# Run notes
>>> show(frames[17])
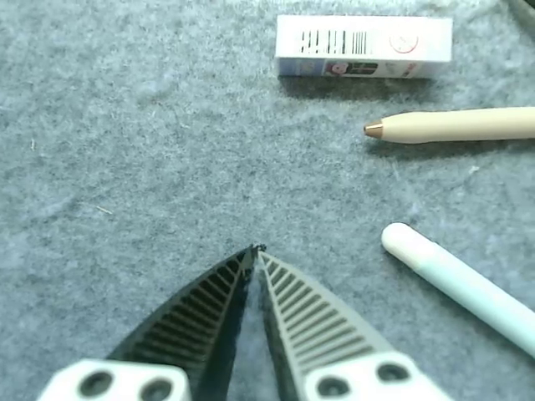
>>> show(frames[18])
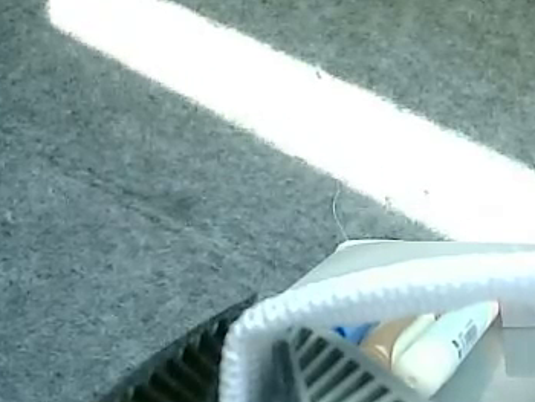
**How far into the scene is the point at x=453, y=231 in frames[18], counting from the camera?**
approximately 30.6 cm

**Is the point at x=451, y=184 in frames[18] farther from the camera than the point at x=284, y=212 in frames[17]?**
yes

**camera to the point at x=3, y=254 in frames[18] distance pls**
approximately 29.4 cm

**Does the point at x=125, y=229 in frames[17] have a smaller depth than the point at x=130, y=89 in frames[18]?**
yes

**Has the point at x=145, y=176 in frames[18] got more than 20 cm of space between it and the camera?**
yes

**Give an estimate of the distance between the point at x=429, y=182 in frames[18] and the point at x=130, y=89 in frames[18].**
approximately 14.4 cm

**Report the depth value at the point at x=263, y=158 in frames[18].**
approximately 31.3 cm

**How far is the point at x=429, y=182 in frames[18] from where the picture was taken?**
approximately 31.3 cm

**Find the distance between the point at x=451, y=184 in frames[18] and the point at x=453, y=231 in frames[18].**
approximately 2.2 cm

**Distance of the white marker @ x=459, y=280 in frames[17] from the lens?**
approximately 12.4 cm

